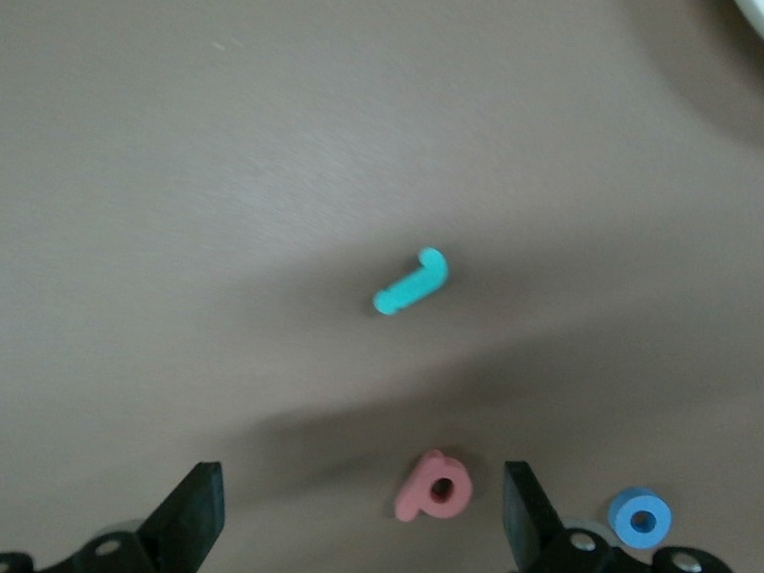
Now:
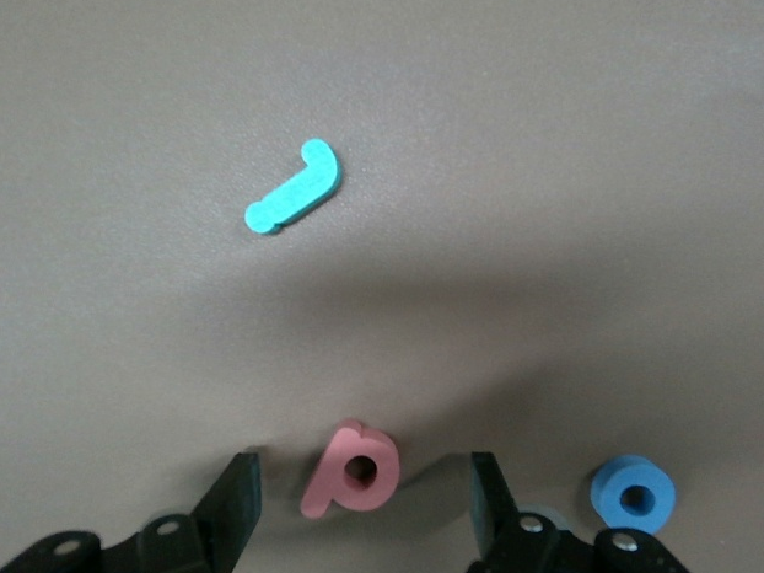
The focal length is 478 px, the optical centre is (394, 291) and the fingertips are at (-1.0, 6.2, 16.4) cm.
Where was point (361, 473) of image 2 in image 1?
[440, 490]
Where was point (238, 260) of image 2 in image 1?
[364, 330]
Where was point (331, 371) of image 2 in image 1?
[425, 414]
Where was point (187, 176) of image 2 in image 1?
[331, 268]
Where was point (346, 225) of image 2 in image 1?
[450, 309]
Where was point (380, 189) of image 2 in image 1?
[478, 285]
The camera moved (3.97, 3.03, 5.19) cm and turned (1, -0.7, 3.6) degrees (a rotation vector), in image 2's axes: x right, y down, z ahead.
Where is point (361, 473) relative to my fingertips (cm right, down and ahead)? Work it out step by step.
Match in image 1: (440, 490)
Lens distortion: small
With the camera's turn undone = (440, 490) rotated by (-1, 0.7, -3.6) degrees = (459, 497)
Disparity in x = 459 - 361 = 98 px
Pixels from centre = 459 - 394 = 65 px
Depth = (focal length × move right - pixels from centre × move ahead) / disparity = (478 × 3.97 - 65 × 5.19) / 98 = (1897.66 - 337.35) / 98 = 1560.31 / 98 = 15.9 cm
Right of the camera = (x - centre x) × depth / focal length = (361 - 394) × 15.9 / 478 = -1.1 cm
Down from the camera = (y - centre y) × depth / focal length = (473 - 291) × 15.9 / 478 = 6.1 cm
Offset = (right, down, depth) - fingertips = (-1.1, 6.1, 15.9) - (-1.0, 6.2, 16.4) = (-0.1, -0.1, -0.5) cm
Between the fingers? yes
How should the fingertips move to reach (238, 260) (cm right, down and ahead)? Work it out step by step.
Match in image 1: (364, 330)
Lens distortion: small
With the camera's turn undone = (364, 330) rotated by (-1, 0.7, -3.6) degrees = (373, 340)
Disparity in x = 373 - 238 = 135 px
Pixels from centre = 373 - 394 = -21 px
Depth = (focal length × move right - pixels from centre × move ahead) / disparity = (478 × 3.97 - (-21) × 5.19) / 135 = (1897.66 - (-108.99)) / 135 = 2006.65 / 135 = 14.9 cm
Right of the camera = (x - centre x) × depth / focal length = (238 - 394) × 14.9 / 478 = -4.9 cm
Down from the camera = (y - centre y) × depth / focal length = (260 - 291) × 14.9 / 478 = -1.0 cm
Offset = (right, down, depth) - fingertips = (-4.9, -1.0, 14.9) - (-1.0, 6.2, 16.4) = (-3.9, -7.2, -1.5) cm
Between the fingers? no
